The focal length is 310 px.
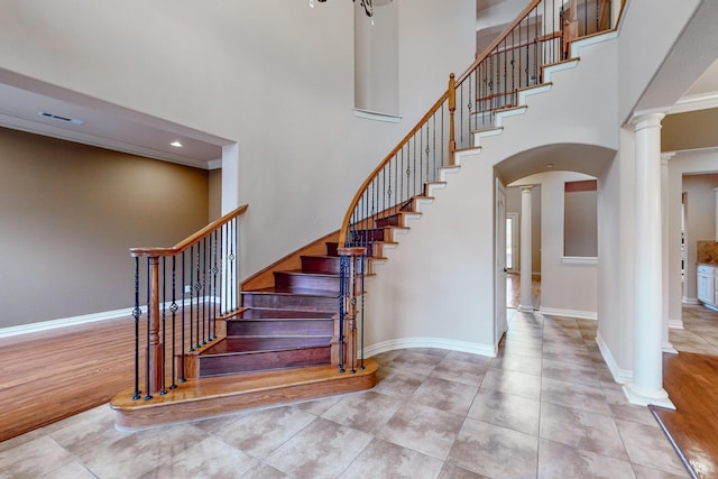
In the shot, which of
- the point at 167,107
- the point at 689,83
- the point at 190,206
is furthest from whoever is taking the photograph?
the point at 190,206

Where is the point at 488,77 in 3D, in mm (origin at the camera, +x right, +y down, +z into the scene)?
(2509, -3128, 5906)

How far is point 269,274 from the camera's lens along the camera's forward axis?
11.7 ft

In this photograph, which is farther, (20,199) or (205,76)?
(20,199)

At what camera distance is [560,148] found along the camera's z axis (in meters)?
3.10

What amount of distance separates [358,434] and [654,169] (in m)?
2.84

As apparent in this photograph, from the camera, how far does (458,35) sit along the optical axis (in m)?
5.00

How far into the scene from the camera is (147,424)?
6.64ft

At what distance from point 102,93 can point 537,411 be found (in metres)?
4.03

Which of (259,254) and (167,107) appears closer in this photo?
(167,107)

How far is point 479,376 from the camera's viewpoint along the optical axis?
110 inches

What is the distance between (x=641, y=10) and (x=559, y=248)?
12.0 ft

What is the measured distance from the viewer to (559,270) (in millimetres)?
5027

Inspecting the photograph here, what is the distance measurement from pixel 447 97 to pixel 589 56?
1.37 metres

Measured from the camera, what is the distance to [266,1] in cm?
352

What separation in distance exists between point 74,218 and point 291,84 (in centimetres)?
365

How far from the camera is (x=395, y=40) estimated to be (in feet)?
16.6

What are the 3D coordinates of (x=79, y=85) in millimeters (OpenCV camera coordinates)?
(-2038, -1119, 2221)

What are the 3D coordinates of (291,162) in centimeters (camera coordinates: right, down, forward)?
(-85, -97, 383)

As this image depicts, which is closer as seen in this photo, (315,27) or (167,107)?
(167,107)

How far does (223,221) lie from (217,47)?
1787 mm

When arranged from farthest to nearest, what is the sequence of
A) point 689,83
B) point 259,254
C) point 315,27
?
point 315,27, point 259,254, point 689,83

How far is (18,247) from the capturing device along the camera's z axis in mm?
3916
